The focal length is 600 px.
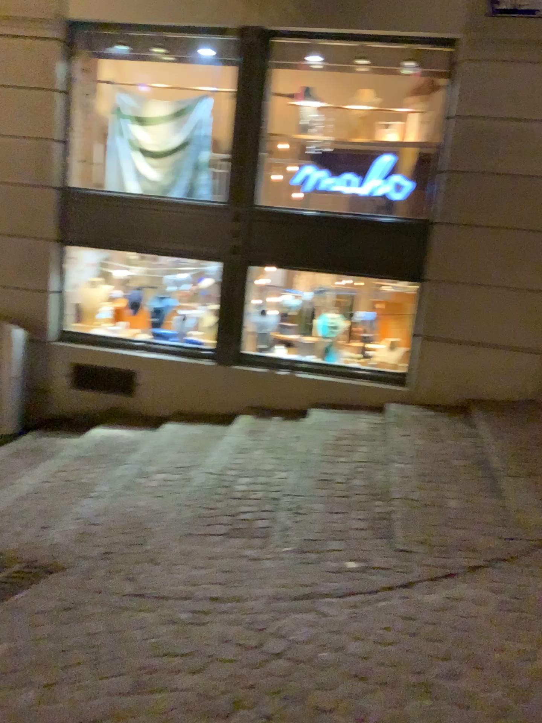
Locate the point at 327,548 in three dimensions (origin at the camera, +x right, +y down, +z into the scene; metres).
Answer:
(0.28, 0.95, 2.95)

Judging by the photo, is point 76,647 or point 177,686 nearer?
point 177,686

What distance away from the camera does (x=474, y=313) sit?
4.95 m

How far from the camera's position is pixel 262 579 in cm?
270

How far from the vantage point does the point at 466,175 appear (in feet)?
16.0

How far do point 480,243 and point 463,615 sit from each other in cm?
332

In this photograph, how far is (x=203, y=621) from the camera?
239 cm

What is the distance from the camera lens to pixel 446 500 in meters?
3.38

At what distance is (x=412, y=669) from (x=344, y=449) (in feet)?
7.51

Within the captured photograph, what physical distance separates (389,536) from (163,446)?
2.18m

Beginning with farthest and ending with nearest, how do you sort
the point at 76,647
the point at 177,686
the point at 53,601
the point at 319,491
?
the point at 319,491 > the point at 53,601 > the point at 76,647 > the point at 177,686

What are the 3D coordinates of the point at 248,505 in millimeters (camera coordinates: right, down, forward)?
(-125, 884, 3494)

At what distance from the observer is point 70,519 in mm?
3412

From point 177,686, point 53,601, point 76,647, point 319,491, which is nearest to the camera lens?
point 177,686

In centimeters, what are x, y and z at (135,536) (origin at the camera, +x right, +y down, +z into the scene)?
(-71, 96, 317)

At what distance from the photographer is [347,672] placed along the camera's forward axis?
80.4 inches

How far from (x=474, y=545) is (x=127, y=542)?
1.74 meters

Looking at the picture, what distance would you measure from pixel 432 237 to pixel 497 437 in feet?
5.71

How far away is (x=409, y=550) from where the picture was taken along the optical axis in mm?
2873

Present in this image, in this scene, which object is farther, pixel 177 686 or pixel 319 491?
pixel 319 491

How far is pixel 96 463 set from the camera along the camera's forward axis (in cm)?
436

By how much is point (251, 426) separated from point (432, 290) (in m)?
1.88
